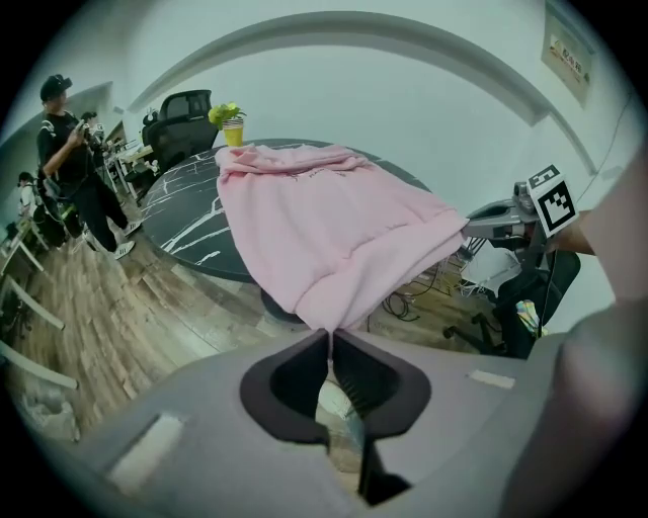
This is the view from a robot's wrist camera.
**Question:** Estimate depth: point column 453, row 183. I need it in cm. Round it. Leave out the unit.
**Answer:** 76

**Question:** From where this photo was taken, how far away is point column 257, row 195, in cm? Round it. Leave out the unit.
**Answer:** 20

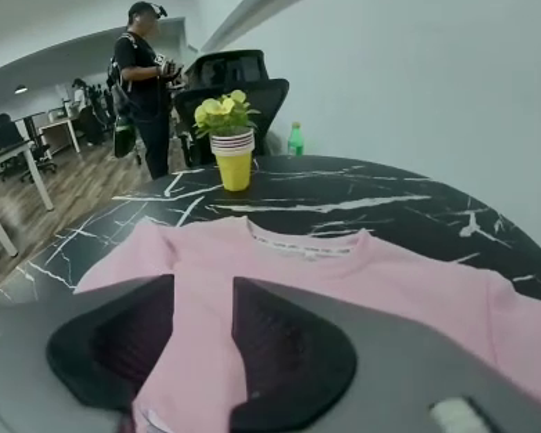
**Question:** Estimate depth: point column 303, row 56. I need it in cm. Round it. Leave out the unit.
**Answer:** 100

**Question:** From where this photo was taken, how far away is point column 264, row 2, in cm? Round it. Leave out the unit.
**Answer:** 101

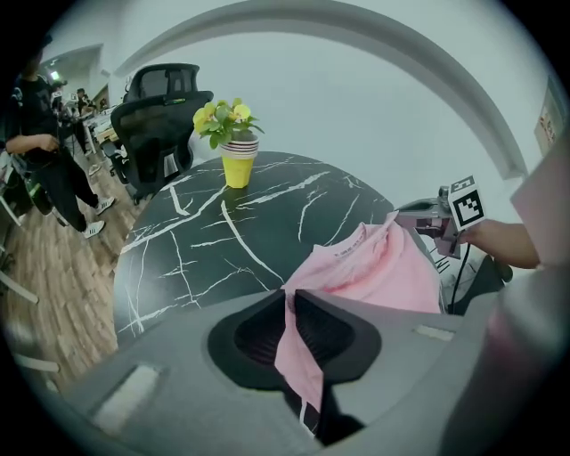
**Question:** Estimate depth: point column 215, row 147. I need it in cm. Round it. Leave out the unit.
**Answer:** 21

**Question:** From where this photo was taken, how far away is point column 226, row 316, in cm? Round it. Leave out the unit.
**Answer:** 6

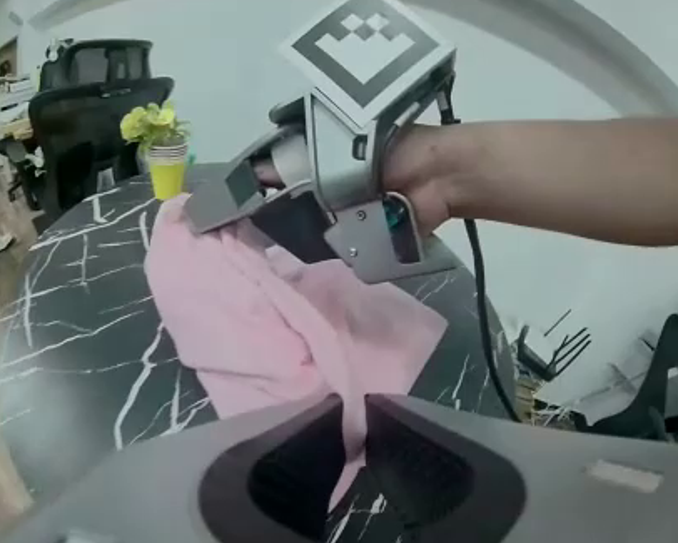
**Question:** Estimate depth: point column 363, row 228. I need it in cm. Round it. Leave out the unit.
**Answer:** 14

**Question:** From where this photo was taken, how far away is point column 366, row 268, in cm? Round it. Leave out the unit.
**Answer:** 15

